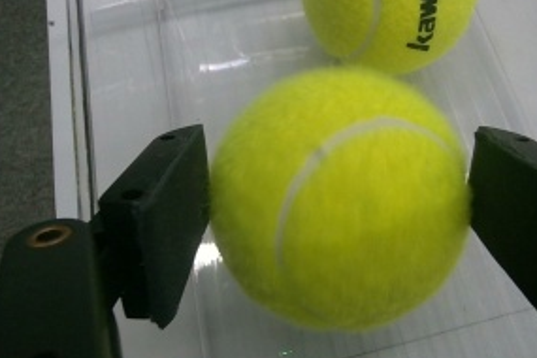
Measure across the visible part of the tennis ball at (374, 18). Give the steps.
Real size ≈ 5.9 cm
Opposite edges: (308, 18), (470, 18)
Apparent size = 470 - 308 = 162 px
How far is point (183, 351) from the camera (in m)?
0.15
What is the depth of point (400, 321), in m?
0.15
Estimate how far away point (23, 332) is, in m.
0.05
